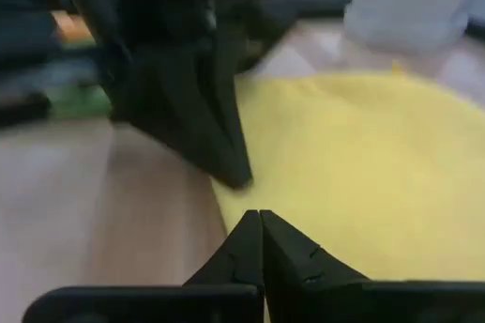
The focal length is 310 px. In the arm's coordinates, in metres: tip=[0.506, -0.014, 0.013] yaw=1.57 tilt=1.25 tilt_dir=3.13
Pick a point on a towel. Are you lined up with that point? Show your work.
Towel: at (377, 167)
Spot straight below the gripper: (250, 269)
Error right in the image ≈ 0.077 m
Error up in the image ≈ 0.065 m
Image right, in the arm's axes = (cos(yaw), sin(yaw)) = (cos(1.57), sin(1.57)) = (0.001, 1.000)
Image up, in the arm's axes = (-sin(yaw), cos(yaw)) = (-1.000, 0.001)
Move = error right · image right + error up · image up = 0.077 · (0.001, 1.000) + 0.065 · (-1.000, 0.001) = (-0.065, 0.077) m
Goal = tip + move = (0.506, -0.014) + (-0.065, 0.077) = (0.441, 0.063) m
Distance to move = √((-0.065)² + 0.077²) = 0.101 m
Lined up (within 0.02 m)? 0.101 ≥ 0.02, so no
